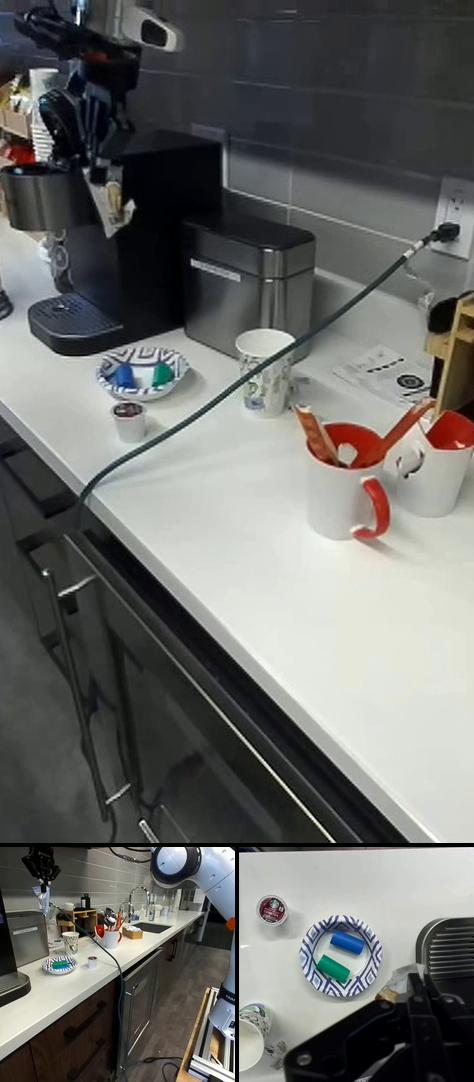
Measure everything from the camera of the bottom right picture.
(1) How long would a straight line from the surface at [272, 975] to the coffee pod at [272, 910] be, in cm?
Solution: That's roughly 13.0 cm.
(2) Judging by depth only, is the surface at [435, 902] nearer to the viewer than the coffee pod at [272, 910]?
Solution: No.
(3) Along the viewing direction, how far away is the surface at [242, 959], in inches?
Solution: Approximately 18.3 in.
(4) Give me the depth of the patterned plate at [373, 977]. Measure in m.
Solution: I'd estimate 0.455 m.
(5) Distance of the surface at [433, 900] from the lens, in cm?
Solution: Approximately 47.6 cm.
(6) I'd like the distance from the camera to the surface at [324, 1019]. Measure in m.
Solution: That's 0.498 m.
